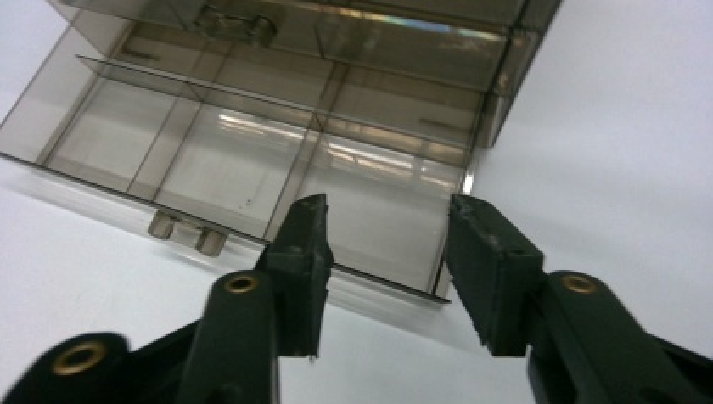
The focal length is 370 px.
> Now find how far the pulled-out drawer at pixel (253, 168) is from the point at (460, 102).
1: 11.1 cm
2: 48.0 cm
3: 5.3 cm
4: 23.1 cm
1
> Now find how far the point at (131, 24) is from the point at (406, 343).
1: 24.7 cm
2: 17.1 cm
1
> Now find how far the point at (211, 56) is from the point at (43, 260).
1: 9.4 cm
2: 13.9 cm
2
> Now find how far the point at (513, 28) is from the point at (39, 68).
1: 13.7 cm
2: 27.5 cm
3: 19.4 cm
2
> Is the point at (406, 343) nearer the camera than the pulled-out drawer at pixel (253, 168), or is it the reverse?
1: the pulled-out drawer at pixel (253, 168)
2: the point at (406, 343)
2
